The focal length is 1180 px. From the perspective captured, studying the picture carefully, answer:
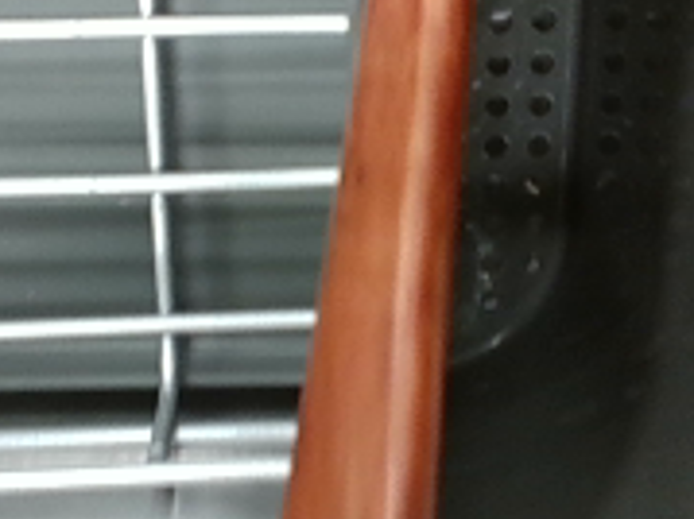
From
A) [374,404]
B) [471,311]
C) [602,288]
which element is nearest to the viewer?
[374,404]

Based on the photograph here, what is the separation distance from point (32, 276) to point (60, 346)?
0.016m

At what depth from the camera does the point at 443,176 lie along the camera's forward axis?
0.104m

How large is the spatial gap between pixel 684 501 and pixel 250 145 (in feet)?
0.383

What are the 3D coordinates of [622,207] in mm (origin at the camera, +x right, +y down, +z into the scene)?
(47, -9, 206)

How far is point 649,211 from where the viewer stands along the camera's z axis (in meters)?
0.192

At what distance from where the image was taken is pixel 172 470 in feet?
0.701

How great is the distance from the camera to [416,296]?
9.9cm

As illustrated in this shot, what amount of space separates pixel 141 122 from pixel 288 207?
35 millimetres

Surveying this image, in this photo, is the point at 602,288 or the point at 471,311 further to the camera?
the point at 471,311

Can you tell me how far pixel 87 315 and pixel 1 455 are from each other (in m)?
0.037

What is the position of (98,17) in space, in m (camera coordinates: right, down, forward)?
(-0.049, -0.048, 0.233)

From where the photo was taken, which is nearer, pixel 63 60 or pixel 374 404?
pixel 374 404

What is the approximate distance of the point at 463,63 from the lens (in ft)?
0.365

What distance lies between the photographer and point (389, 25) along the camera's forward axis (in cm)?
10.9

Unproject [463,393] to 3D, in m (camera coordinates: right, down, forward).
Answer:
(0.023, 0.026, 0.236)

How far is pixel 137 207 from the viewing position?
246 millimetres

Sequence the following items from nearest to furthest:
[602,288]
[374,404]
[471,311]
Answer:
[374,404], [602,288], [471,311]

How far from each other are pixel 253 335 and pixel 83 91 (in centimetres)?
6.3

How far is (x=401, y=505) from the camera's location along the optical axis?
0.301 feet

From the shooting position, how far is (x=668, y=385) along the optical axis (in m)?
0.178

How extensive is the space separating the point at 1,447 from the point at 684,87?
0.144 meters
